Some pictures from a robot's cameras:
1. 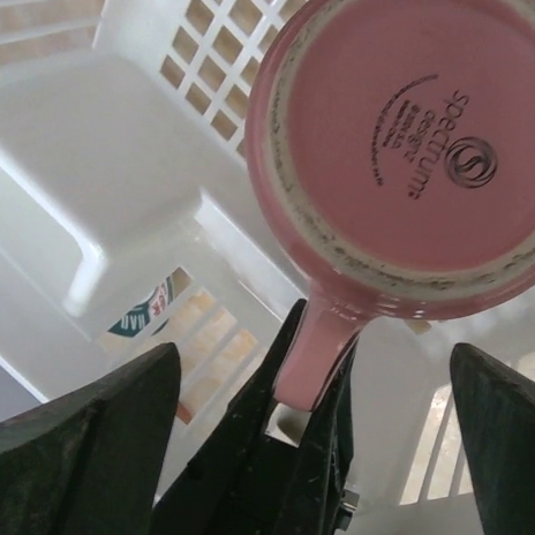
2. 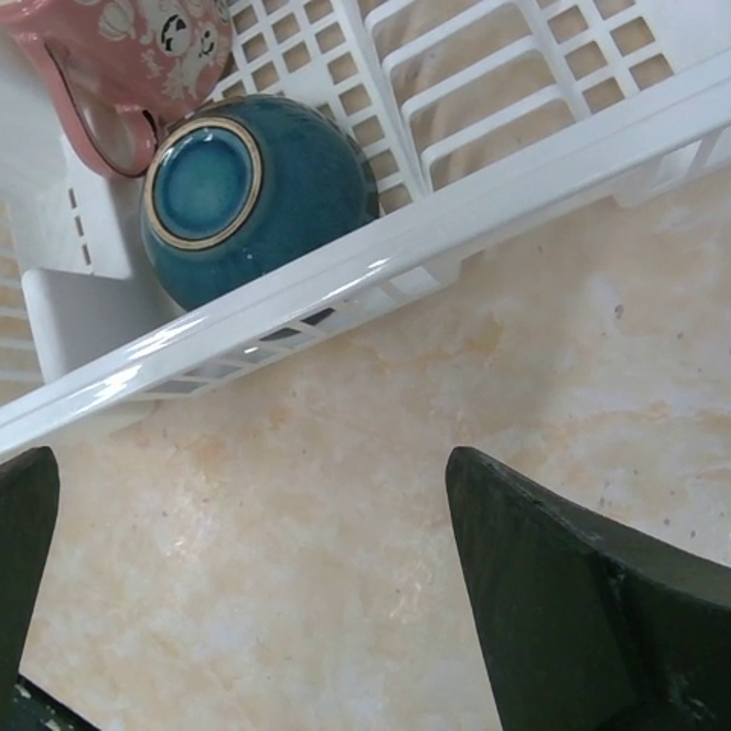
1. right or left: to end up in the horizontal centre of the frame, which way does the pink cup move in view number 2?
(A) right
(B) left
A
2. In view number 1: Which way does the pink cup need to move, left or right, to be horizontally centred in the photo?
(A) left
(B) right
A
